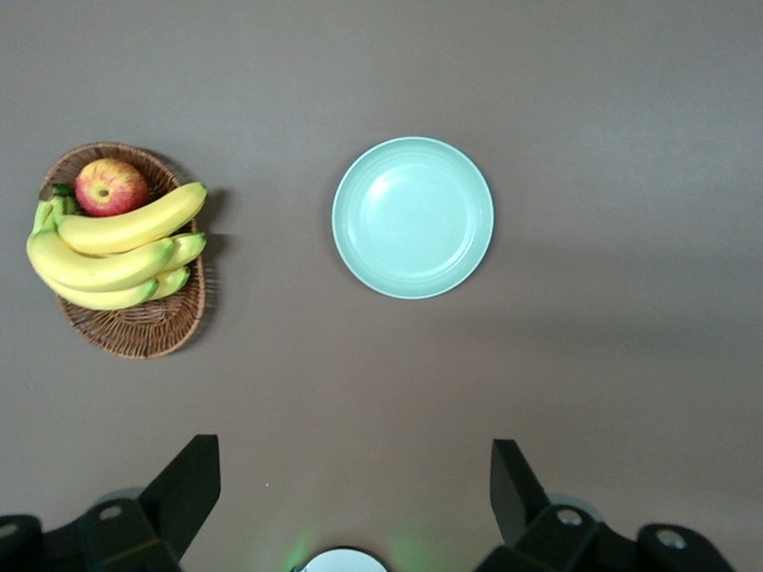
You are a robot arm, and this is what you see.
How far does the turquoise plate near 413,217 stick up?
0.8 inches

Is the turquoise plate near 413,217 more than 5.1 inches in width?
yes

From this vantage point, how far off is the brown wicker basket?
24.9 inches

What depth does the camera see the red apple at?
20.9 inches

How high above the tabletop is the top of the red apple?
2.9 inches

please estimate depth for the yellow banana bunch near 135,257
20.6 inches

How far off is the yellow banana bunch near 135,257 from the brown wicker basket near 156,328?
5.7 inches

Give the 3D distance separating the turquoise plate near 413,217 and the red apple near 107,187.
14.3 inches

